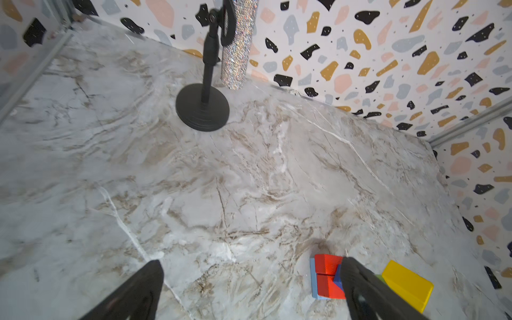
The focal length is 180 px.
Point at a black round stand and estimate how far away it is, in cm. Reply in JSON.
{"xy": [205, 117], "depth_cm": 37.6}
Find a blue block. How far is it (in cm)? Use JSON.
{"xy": [312, 259], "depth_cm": 34.3}
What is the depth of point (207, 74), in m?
0.323
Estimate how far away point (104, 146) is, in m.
0.306
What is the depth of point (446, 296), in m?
0.423
